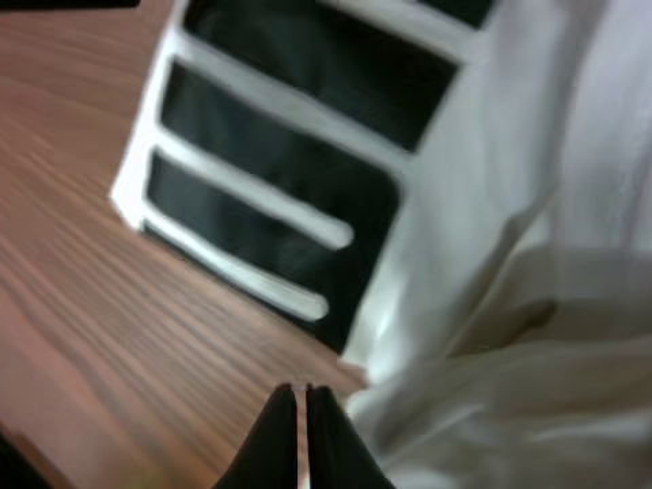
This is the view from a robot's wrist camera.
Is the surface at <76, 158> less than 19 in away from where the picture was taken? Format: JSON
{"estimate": true}
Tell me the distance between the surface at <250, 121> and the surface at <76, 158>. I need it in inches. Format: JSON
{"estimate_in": 6.7}
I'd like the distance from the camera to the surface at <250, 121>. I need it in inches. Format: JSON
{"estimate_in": 4.6}
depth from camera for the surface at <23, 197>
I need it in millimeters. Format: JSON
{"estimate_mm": 266}
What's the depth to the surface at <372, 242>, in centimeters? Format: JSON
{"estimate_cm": 11.7}
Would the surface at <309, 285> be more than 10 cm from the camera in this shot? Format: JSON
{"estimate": true}
